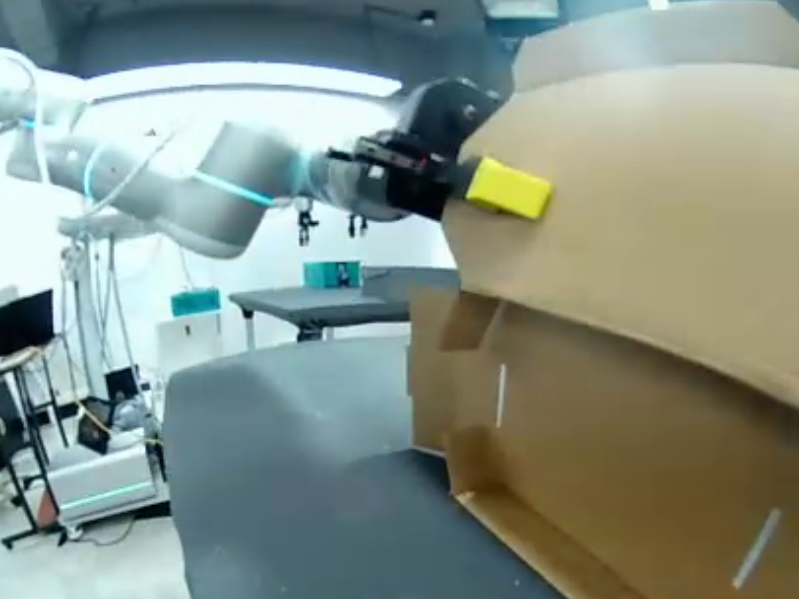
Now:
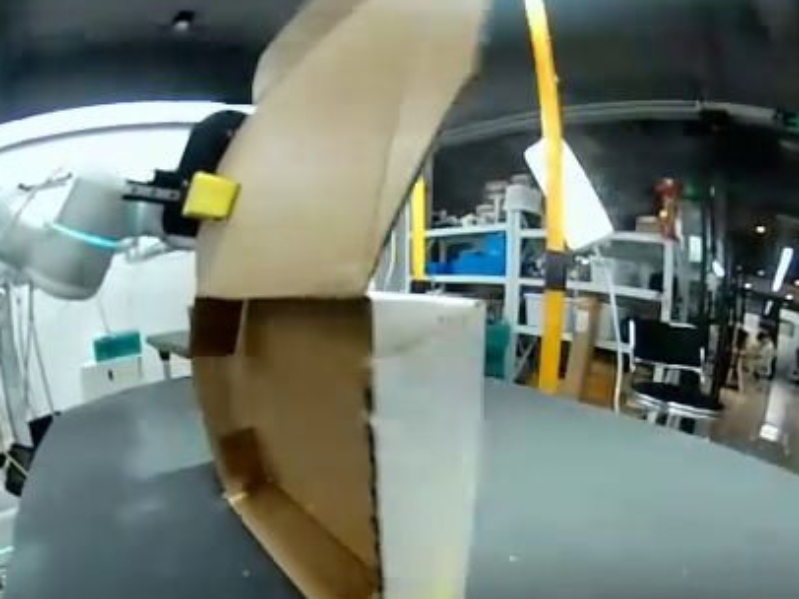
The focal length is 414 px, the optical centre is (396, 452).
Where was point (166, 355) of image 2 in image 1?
[249, 313]
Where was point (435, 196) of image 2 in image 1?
hidden
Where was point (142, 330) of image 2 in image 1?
[223, 287]
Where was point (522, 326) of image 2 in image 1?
hidden
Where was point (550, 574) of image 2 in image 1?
hidden
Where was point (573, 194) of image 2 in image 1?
hidden
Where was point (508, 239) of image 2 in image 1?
hidden
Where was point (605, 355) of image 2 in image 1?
hidden
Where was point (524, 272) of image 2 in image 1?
hidden
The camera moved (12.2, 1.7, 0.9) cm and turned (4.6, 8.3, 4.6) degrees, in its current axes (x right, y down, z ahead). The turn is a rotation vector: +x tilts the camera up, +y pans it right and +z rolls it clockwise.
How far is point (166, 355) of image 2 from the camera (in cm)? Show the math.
Match in image 1: (249, 313)
Lens distortion: too large to triangulate
Depth by eye ≈ 199.9 cm
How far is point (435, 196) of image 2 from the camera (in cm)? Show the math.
Match in image 1: hidden, so can't triangulate
Depth by eye ≈ 353.8 cm
